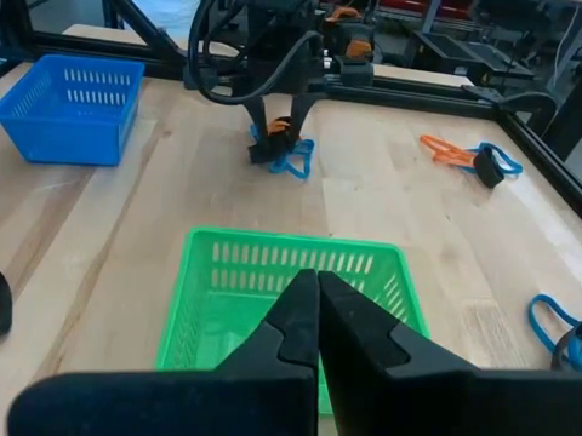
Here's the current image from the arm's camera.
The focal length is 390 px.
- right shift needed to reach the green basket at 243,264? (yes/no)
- no
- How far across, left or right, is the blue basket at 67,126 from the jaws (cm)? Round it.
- Estimate: 20cm to the left.
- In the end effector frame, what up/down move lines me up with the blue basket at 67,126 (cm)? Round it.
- Move 1cm up.
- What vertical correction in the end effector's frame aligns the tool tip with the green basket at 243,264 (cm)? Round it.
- Shift 7cm down.
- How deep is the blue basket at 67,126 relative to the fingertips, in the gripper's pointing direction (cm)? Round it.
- It's 27cm.
